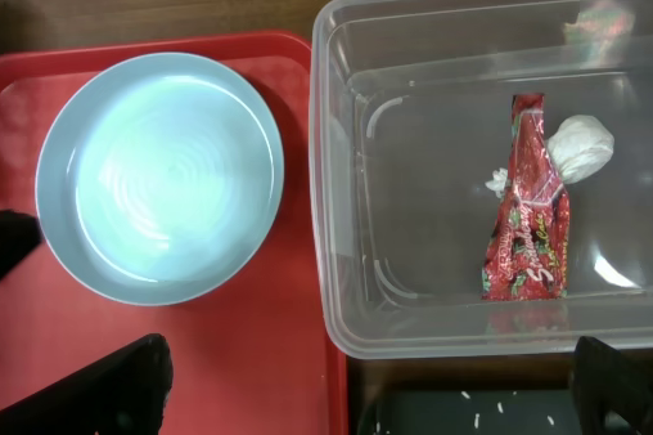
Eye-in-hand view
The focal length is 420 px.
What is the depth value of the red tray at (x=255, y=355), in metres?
0.294 metres

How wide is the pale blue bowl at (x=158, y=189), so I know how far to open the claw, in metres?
0.182 metres

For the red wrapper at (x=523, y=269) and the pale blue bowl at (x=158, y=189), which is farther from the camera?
The pale blue bowl

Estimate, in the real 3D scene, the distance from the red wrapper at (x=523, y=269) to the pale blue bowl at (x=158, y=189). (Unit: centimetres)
26.9 centimetres

